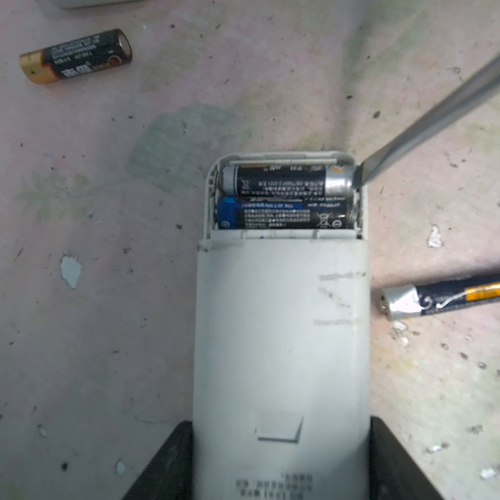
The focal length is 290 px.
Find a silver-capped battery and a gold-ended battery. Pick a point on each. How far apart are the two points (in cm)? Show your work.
Silver-capped battery: pixel (459, 292), depth ≈ 8.8 cm
Gold-ended battery: pixel (76, 56), depth ≈ 11.5 cm
Offset in the image plane ≈ 15.7 cm
Depth offset = 11.5 − 8.8 = 2.7 cm
Straight-line distance = √(offset in the image plane² + depth offset²) = √(15.7² + 2.7²) = 15.9 cm
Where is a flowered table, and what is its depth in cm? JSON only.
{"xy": [5, 339], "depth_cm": 12.2}
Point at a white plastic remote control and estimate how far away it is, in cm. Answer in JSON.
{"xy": [280, 339], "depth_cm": 8.6}
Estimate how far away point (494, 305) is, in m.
0.094
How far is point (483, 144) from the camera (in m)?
0.098
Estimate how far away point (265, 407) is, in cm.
8.5
